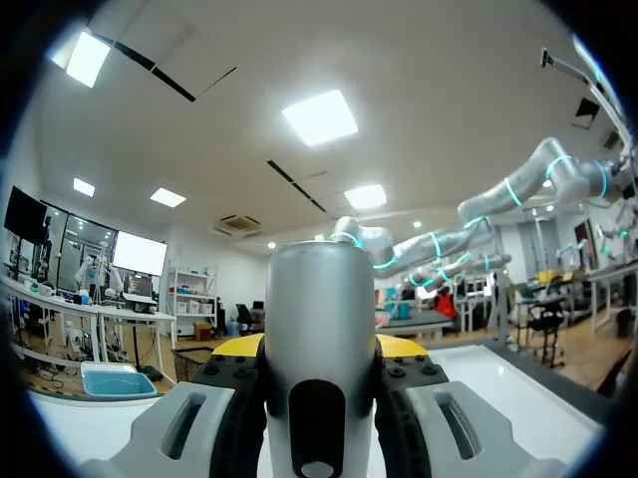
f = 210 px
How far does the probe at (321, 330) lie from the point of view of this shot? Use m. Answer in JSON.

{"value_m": 0.075}

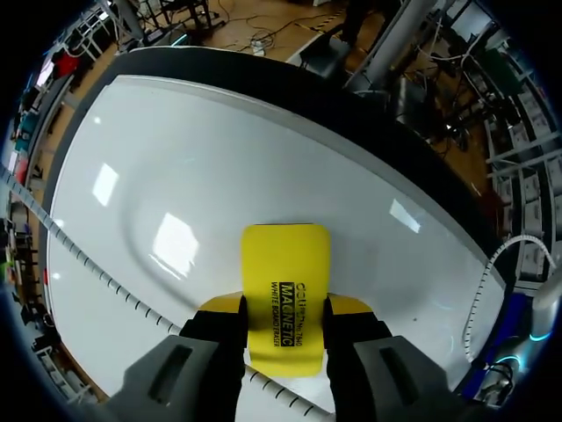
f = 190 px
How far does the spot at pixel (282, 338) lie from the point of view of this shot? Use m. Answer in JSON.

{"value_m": 0.087}

